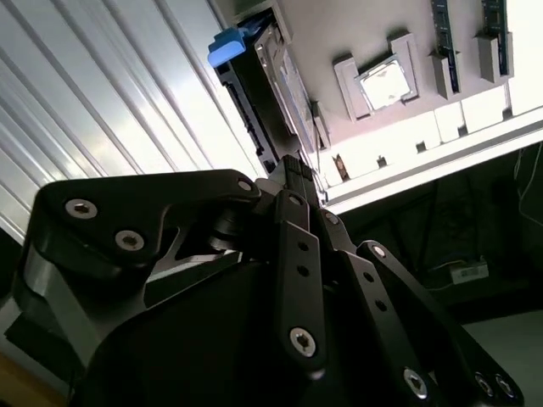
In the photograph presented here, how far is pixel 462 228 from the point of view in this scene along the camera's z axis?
1.347 metres

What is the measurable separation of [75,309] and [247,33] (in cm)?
14.2

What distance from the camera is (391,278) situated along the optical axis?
0.111 meters

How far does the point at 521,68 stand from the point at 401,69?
0.362ft

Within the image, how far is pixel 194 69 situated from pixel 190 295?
277 mm

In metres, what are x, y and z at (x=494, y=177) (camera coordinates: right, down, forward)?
(0.823, -0.090, 1.223)

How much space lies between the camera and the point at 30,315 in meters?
0.080

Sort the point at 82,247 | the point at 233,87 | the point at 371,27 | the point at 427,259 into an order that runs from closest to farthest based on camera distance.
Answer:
the point at 82,247 < the point at 233,87 < the point at 371,27 < the point at 427,259

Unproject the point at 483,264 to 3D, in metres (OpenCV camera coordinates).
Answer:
(0.923, 0.274, 1.443)

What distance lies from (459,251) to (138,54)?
1.482m

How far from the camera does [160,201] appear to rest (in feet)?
0.286

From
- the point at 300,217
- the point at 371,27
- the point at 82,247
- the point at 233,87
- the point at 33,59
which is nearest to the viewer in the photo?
the point at 82,247

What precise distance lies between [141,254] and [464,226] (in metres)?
1.508

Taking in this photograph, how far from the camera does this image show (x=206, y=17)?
11.07 inches

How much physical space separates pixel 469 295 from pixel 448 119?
1.537 m

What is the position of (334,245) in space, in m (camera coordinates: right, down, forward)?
(0.021, 0.014, 0.110)

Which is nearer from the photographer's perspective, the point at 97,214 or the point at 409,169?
the point at 97,214

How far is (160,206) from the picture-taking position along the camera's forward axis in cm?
8.5

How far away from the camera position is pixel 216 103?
0.321 metres

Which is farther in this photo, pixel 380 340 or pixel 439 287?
pixel 439 287

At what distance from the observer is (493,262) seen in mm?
1434

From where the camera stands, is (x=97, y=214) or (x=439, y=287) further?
(x=439, y=287)

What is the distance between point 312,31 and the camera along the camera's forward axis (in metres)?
0.276
